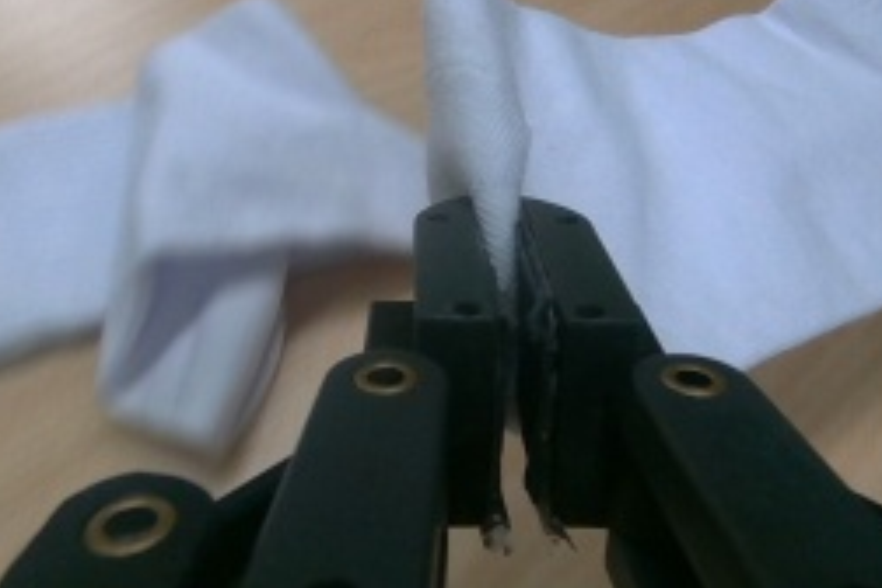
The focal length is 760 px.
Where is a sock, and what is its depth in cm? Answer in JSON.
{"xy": [127, 218], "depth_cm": 16.9}
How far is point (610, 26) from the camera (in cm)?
24.9
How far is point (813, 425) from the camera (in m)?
0.18
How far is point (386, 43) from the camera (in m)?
0.24
